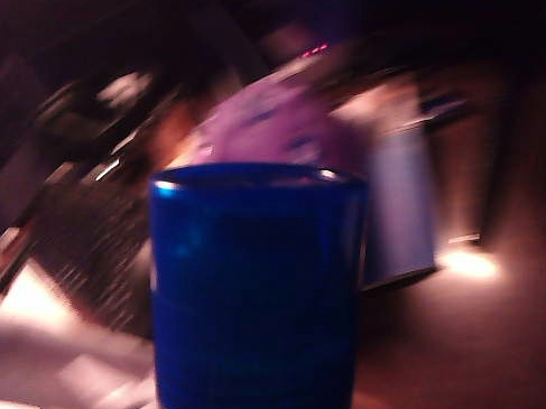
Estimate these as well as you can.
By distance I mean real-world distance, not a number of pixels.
Straight-line distance, point (445, 343) to point (381, 265)? -> roughly 6.2 cm
Find the depth of point (298, 3). -> Its depth is about 44.0 cm.
How far does point (326, 297) lie from the point of view of this shot? -> I'd say 7.6 cm.
What's the range from the camera to point (523, 53)? -> Close to 30.0 cm.
which one closer to camera, point (381, 265) or point (445, 343)? -> Point (445, 343), by the look of it.
Camera distance of point (490, 228)? -> The camera is 27.1 cm from point (490, 228).
Compute the depth of point (302, 136) in camera coordinates. -> 33.3 cm or so.
Point (302, 136) and point (298, 3): distance? -> Just about 16.7 cm.
